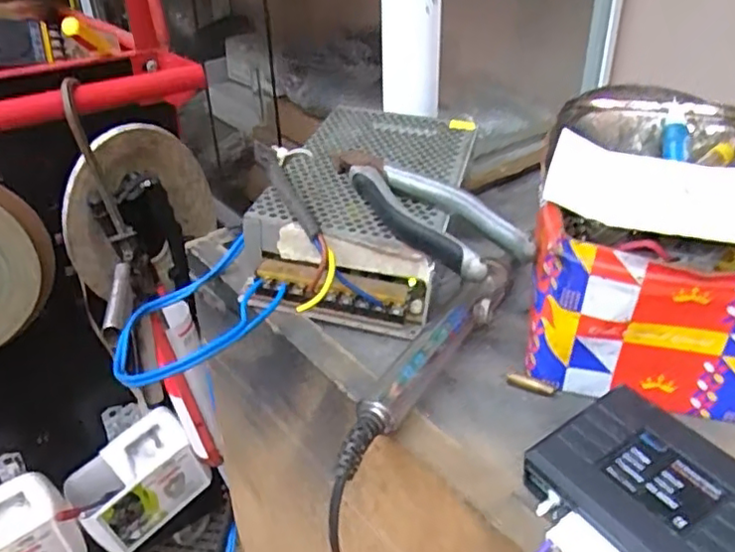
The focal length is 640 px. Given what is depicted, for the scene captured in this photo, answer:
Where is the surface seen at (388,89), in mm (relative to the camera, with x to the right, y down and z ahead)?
(20, -174, 599)

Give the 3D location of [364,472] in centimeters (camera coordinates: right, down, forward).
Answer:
(-0.2, 10.1, 33.0)

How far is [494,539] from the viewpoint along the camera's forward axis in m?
0.257

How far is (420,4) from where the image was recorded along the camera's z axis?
540 millimetres

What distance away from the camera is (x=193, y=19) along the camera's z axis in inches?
59.73

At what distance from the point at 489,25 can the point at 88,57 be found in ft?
1.342

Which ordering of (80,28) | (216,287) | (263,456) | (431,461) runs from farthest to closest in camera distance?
(80,28) → (263,456) → (216,287) → (431,461)

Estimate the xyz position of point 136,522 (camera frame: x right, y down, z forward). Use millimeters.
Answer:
(-271, 289, 753)

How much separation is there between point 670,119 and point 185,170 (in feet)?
1.486

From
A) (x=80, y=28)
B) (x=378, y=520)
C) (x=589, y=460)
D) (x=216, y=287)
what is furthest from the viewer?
(x=80, y=28)

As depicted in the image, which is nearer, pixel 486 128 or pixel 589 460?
pixel 589 460

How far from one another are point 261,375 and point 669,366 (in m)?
0.237

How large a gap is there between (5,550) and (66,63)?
19.26 inches

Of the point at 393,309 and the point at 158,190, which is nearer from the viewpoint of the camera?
the point at 393,309

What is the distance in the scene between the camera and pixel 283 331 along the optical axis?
0.359 meters

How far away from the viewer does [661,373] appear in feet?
1.003

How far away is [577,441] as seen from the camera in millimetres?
260

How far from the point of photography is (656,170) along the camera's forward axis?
0.368 meters

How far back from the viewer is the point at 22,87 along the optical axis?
52.6 cm

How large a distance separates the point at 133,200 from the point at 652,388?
51.4 cm

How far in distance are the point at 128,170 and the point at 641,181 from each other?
0.471m

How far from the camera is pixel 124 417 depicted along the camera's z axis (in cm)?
76.4

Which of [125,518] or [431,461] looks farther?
[125,518]
